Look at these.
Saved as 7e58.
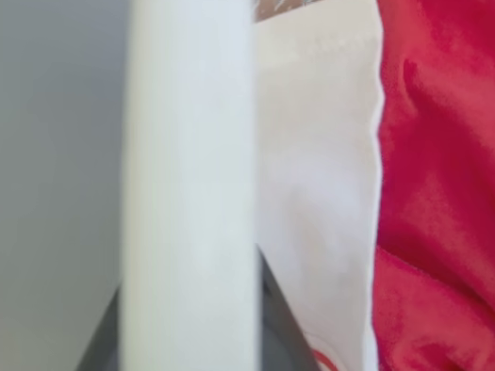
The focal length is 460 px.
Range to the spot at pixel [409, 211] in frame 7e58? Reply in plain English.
That's 118 mm.
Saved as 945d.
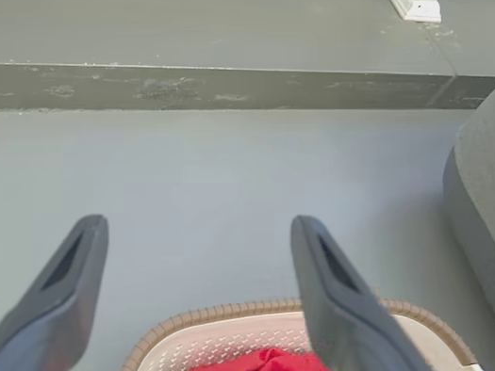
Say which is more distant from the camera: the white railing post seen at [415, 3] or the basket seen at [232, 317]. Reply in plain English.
The white railing post is more distant.
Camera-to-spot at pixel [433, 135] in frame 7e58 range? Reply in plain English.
The depth is 119 mm.
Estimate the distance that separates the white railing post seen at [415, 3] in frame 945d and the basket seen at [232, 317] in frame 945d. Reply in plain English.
Estimated: 625 mm.
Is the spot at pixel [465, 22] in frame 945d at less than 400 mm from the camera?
no
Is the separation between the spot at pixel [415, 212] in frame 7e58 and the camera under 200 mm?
yes
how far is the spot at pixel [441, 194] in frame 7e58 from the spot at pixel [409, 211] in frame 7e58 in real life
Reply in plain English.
About 8 mm.
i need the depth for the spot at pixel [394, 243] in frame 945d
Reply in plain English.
Approximately 598 mm.
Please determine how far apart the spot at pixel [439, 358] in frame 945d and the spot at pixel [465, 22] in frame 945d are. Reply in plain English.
The distance is about 626 mm.
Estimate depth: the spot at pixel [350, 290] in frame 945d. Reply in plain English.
Roughly 85 mm from the viewpoint.
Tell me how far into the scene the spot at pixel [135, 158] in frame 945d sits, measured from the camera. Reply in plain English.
I'd estimate 553 mm.
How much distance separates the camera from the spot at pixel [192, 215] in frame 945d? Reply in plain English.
It's roughly 533 mm from the lens.
